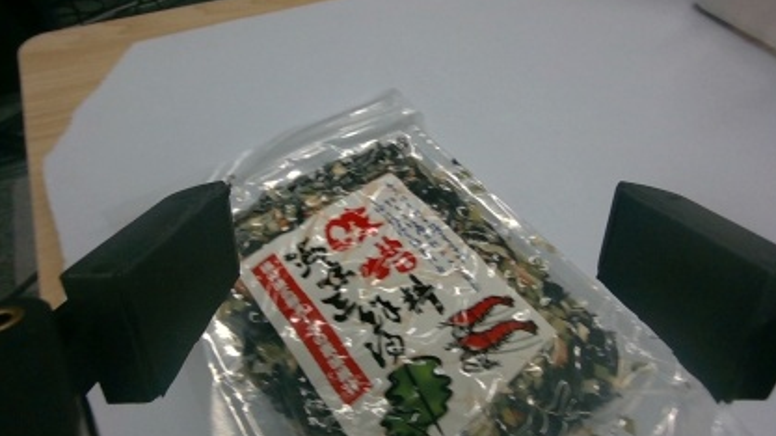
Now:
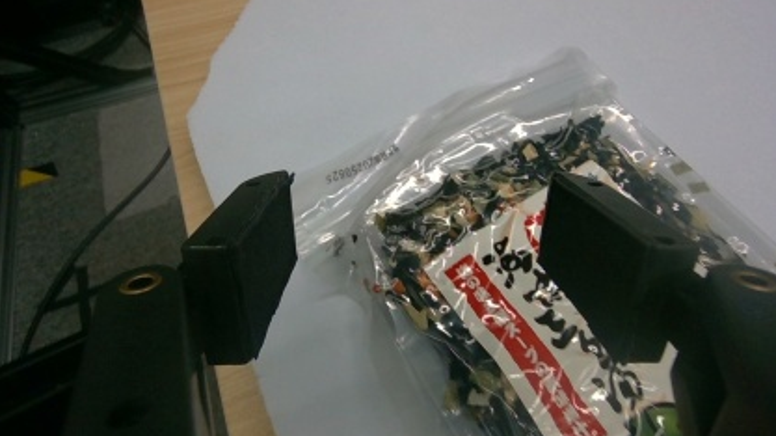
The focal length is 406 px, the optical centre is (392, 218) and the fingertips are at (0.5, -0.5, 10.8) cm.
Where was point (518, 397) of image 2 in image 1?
[298, 364]
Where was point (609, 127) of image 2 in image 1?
[409, 147]
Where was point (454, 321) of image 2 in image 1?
[253, 308]
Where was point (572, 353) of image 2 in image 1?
[350, 324]
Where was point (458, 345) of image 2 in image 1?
[251, 327]
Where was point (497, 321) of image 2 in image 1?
[289, 304]
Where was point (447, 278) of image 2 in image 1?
[252, 274]
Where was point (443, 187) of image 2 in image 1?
[259, 202]
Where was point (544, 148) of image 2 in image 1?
[351, 166]
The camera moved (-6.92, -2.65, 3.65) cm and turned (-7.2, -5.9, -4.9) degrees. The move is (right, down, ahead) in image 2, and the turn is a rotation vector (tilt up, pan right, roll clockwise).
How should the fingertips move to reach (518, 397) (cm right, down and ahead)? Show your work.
Same point in image 1: (298, 364)
Lens distortion: small
With the camera's turn undone = (298, 364) rotated by (7.2, 5.9, 4.9) degrees = (334, 300)
Disparity in x = 334 - 518 = -184 px
Pixels from centre = 334 - 392 = -58 px
Depth = (focal length × move right - pixels from centre × move ahead) / disparity = (406 × (-6.92) - (-58) × 3.65) / (-184) = (-2809.52 - (-211.7)) / (-184) = -2597.82 / (-184) = 14.1 cm
Right of the camera = (x - centre x) × depth / focal length = (518 - 392) × 14.1 / 406 = 4.4 cm
Down from the camera = (y - centre y) × depth / focal length = (397 - 218) × 14.1 / 406 = 6.2 cm
Offset = (right, down, depth) - fingertips = (4.4, 6.2, 14.1) - (0.5, -0.5, 10.8) = (3.9, 6.7, 3.3) cm
Would closing now pinch that exact spot? no
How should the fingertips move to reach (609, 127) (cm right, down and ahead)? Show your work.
Same point in image 1: (409, 147)
Lens distortion: small
With the camera's turn undone = (409, 147) rotated by (7.2, 5.9, 4.9) degrees = (461, 96)
Disparity in x = 461 - 609 = -148 px
Pixels from centre = 461 - 392 = 69 px
Depth = (focal length × move right - pixels from centre × move ahead) / disparity = (406 × (-6.92) - 69 × 3.65) / (-148) = (-2809.52 - 251.85) / (-148) = -3061.37 / (-148) = 20.7 cm
Right of the camera = (x - centre x) × depth / focal length = (609 - 392) × 20.7 / 406 = 11.1 cm
Down from the camera = (y - centre y) × depth / focal length = (127 - 218) × 20.7 / 406 = -4.6 cm
Offset = (right, down, depth) - fingertips = (11.1, -4.6, 20.7) - (0.5, -0.5, 10.8) = (10.6, -4.1, 9.9) cm
Would closing now pinch that exact spot? no
